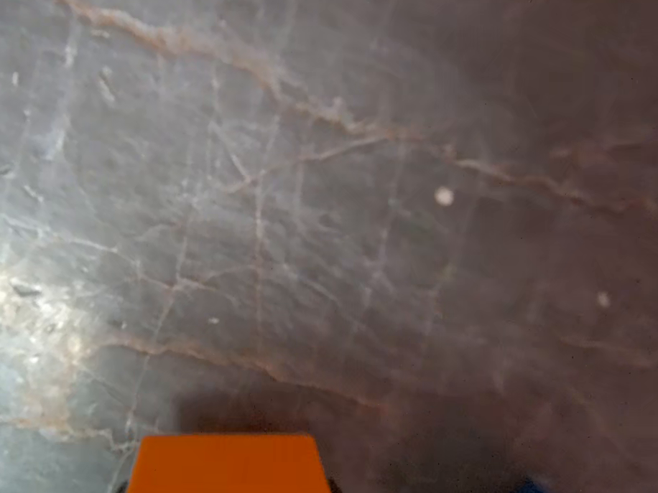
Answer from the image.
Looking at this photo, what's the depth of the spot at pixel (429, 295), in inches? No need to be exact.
Roughly 4 in

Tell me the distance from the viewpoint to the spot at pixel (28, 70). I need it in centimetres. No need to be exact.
Roughly 8 cm

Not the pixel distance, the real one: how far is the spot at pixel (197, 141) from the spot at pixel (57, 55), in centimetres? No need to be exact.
Roughly 3 cm

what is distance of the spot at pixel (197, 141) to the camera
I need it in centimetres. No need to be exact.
Roughly 9 cm

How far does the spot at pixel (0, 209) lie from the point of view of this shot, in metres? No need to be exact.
Roughly 0.08 m

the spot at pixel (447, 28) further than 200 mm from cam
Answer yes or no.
No

